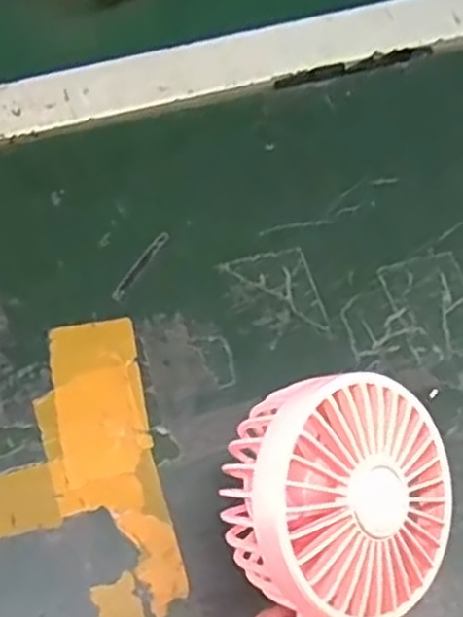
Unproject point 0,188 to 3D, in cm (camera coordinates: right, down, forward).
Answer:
(-13.2, -6.8, 42.3)

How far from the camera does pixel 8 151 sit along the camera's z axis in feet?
1.422

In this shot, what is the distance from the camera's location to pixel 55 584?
1.063ft

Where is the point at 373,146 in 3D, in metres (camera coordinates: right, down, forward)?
(0.082, -0.094, 0.466)

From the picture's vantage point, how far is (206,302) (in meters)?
0.406

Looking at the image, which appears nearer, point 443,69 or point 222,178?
point 222,178

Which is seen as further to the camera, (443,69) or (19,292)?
(443,69)

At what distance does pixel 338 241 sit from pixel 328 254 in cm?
1.1

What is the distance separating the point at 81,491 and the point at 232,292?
0.446 feet

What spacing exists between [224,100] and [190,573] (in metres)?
0.279

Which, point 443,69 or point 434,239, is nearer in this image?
point 434,239

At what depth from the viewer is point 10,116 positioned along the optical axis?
1.443 feet

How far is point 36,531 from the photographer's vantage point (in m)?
0.334

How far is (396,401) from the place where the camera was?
0.278 metres

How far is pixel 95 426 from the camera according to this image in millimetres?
364

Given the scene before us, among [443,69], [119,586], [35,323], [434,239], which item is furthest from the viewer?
[443,69]

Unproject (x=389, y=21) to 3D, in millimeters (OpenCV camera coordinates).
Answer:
(96, -177, 500)

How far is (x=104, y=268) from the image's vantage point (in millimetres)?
408

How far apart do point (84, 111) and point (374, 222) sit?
18.1cm

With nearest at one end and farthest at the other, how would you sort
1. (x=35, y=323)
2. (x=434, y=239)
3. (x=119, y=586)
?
(x=119, y=586), (x=35, y=323), (x=434, y=239)

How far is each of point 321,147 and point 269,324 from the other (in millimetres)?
124

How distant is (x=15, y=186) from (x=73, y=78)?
3.15 inches

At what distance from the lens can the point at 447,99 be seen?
489mm
